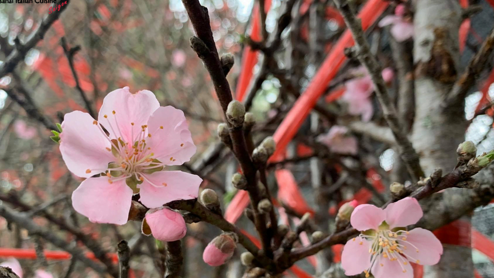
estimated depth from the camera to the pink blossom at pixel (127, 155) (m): 0.135
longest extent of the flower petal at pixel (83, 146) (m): 0.019
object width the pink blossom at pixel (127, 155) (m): 0.036
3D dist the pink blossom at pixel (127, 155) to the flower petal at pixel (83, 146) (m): 0.013
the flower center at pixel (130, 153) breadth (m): 0.027
